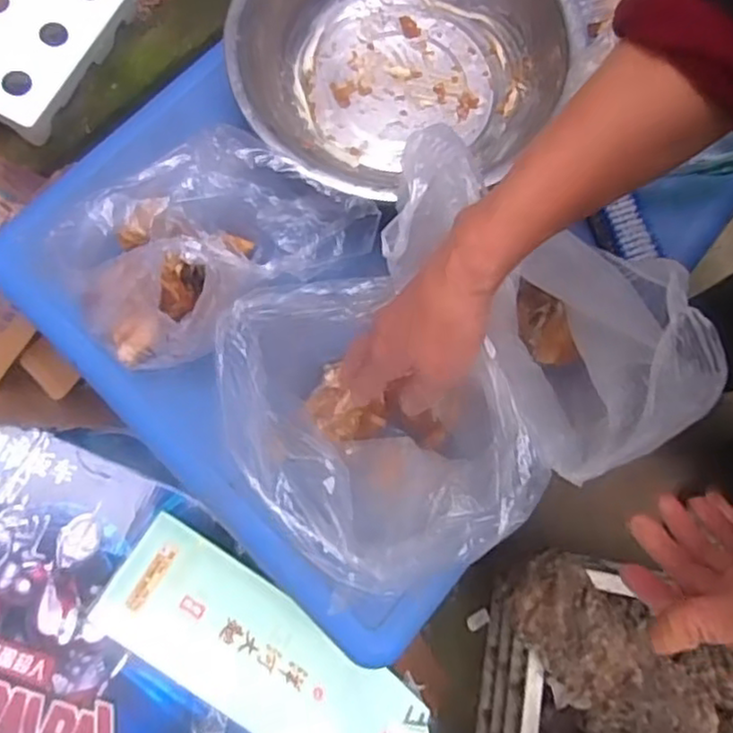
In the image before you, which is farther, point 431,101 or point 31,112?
point 31,112

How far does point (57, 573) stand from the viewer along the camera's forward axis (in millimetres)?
881

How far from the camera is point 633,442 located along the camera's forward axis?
18.54 inches

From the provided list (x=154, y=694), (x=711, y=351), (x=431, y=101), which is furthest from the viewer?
(x=154, y=694)

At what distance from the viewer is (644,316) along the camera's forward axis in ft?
1.655

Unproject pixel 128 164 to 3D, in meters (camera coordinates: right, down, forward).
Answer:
(-0.258, -0.227, 0.710)

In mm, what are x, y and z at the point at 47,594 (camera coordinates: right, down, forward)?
(-364, 241, 872)

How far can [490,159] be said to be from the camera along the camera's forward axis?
704mm

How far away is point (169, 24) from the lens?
40.06 inches

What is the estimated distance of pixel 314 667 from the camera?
843mm

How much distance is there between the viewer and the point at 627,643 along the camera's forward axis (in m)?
0.769

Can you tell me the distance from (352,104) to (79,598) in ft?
2.160

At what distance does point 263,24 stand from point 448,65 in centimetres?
22.0

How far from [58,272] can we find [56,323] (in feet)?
0.228

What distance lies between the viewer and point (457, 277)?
0.381 metres

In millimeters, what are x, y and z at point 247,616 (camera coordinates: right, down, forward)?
(-128, 255, 836)

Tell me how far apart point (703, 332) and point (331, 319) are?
34.5 cm

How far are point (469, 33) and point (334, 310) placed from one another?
0.380 m

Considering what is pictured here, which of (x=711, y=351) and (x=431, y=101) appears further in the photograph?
(x=431, y=101)

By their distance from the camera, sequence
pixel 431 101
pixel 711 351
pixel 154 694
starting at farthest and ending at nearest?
pixel 154 694 > pixel 431 101 > pixel 711 351

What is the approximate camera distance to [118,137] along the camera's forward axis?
72.5 cm

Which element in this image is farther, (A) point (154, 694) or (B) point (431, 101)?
(A) point (154, 694)

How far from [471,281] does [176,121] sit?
494 millimetres
